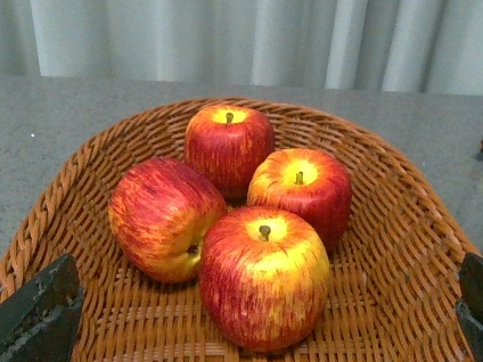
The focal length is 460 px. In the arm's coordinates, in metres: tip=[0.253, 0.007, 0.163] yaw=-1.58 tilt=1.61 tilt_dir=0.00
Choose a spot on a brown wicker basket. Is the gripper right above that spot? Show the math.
Brown wicker basket: at (392, 342)
Spot straight below the gripper: below the picture
Offset right in the picture ≈ 0.091 m
Offset up in the picture ≈ 0.098 m
Picture right, in the arm's axes = (cos(yaw), sin(yaw)) = (cos(-1.58), sin(-1.58)) = (-0.009, -1.000)
Picture up, in the arm's axes = (-sin(yaw), cos(yaw)) = (1.000, -0.009)
Move = offset right × picture right + offset up × picture up = 0.091 × (-0.009, -1.000) + 0.098 × (1.000, -0.009) = (0.097, -0.092) m
Goal = tip + move = (0.253, 0.007) + (0.097, -0.092) = (0.350, -0.085) m
Distance to move = √(0.097² + (-0.092)²) = 0.134 m
Lined up (within 0.02 m)? 0.134 ≥ 0.02, so no
